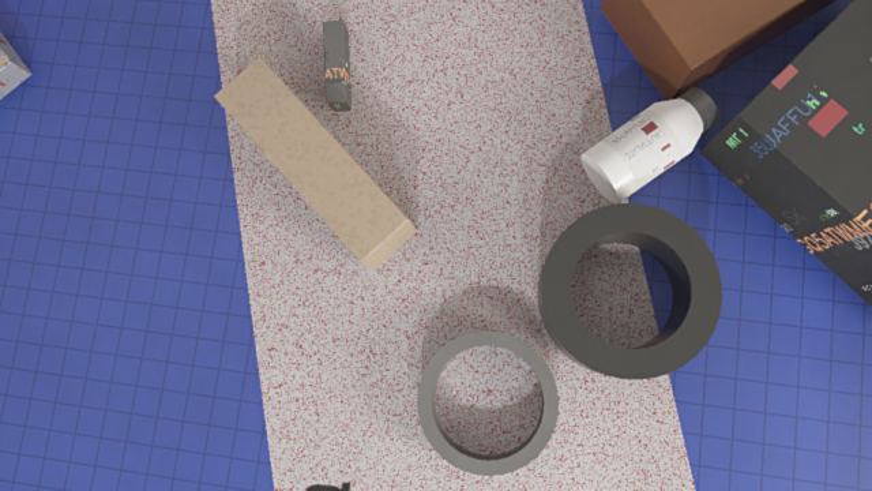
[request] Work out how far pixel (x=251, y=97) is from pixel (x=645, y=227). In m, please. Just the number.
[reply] 0.286
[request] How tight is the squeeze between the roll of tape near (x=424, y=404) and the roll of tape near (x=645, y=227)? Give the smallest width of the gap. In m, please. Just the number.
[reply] 0.014
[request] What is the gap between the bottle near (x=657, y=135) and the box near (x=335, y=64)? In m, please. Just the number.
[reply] 0.177
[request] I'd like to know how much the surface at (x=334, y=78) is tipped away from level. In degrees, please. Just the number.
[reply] 0
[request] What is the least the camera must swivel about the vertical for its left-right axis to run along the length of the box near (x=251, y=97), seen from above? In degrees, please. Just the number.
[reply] 48
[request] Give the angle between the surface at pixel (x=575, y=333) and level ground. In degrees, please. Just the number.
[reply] 0
